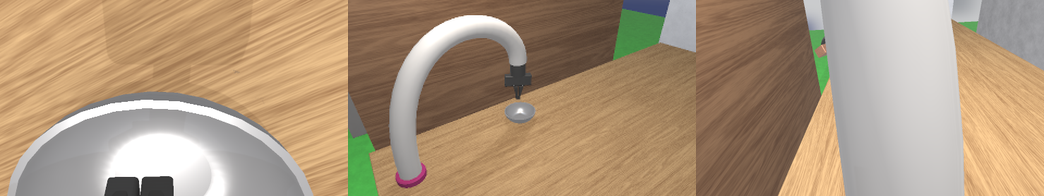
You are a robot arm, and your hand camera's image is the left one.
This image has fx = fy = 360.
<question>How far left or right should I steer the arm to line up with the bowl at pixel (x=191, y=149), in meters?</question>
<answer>Maybe 0.018 m to the right.</answer>
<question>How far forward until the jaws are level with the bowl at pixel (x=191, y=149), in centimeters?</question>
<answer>6.1 cm forward.</answer>
